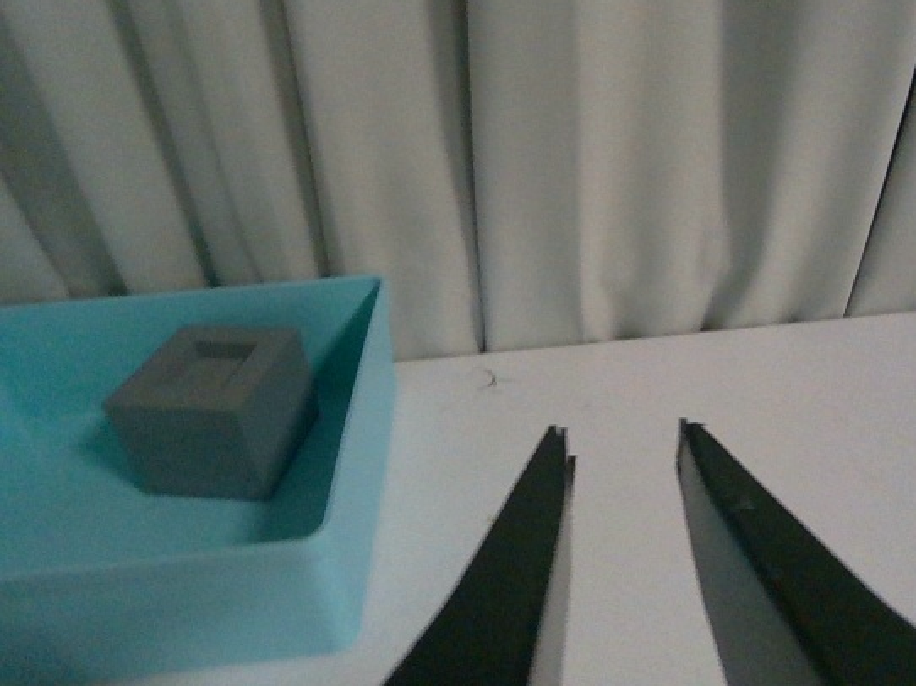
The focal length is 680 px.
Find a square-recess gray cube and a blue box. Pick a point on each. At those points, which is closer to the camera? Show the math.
Square-recess gray cube: pixel (212, 419), depth ≈ 41.1 cm
Blue box: pixel (291, 568), depth ≈ 31.0 cm
Comparison: 31.0 < 41.1
Answer: blue box
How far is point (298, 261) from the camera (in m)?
0.513
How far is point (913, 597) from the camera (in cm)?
38.4
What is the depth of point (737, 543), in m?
0.075
